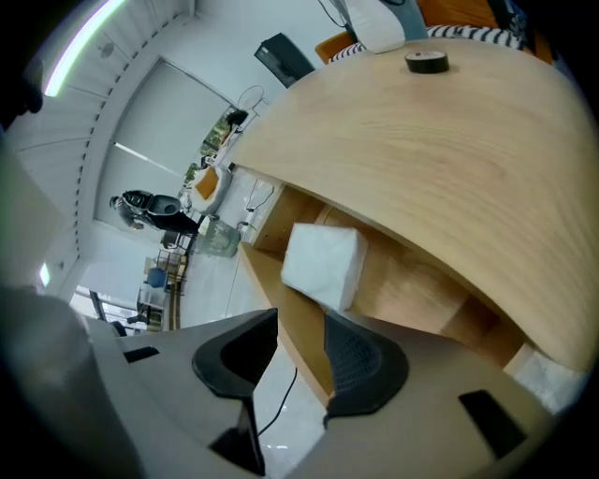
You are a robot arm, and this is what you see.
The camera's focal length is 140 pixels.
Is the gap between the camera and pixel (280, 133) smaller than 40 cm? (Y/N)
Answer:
Y
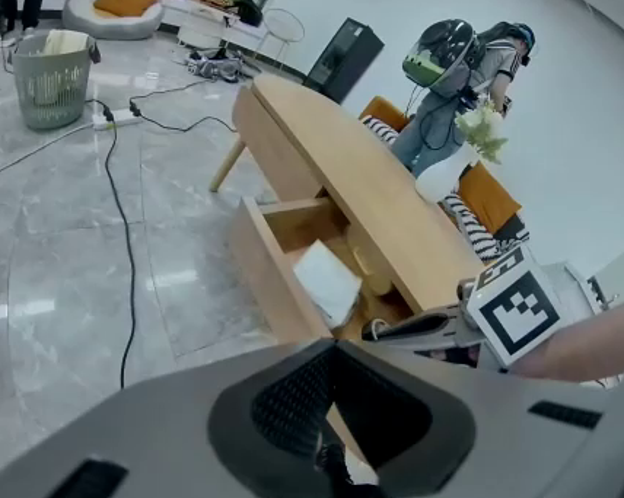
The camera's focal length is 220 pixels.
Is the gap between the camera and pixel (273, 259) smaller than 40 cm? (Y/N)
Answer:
Y
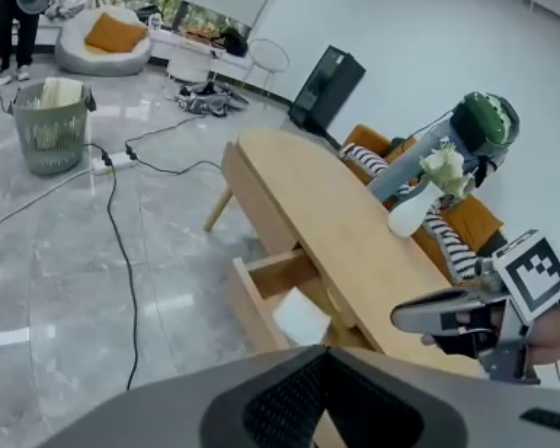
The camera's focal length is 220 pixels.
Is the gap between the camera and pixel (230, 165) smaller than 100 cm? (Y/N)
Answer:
Y
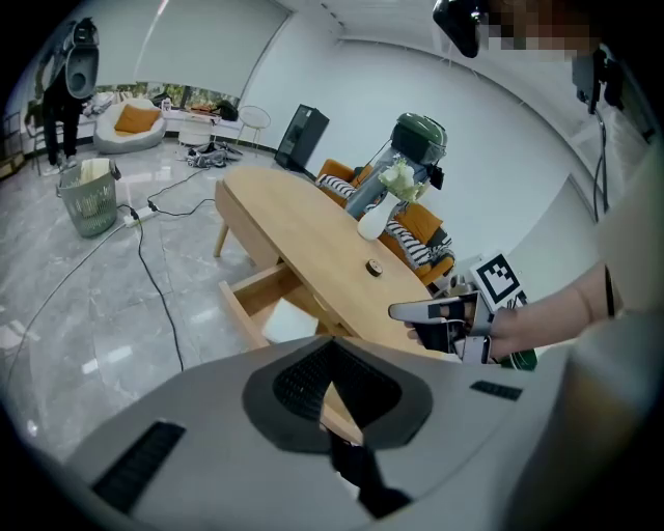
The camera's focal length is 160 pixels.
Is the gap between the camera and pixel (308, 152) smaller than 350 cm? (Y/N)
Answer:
Y
